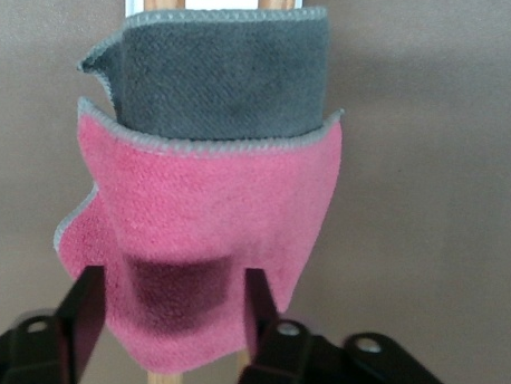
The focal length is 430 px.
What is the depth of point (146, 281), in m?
0.162
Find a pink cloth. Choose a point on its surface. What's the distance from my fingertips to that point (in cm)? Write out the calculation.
Where the fingertips would meet: at (173, 305), depth: about 16.4 cm
Pink cloth: at (181, 214), depth: about 15.1 cm
Forward = object depth - fingertip depth = 15.1 - 16.4 = -1.3 cm
Right of the fingertips: about 0.3 cm
Down from the fingertips: about -3.7 cm
Distance = sqrt(forward^2 + right^2 + down^2) = sqrt((-1.3)^2 + 0.3^2 + (-3.7)^2) = 3.9 cm
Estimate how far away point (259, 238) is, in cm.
16.5
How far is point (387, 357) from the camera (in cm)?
10.2
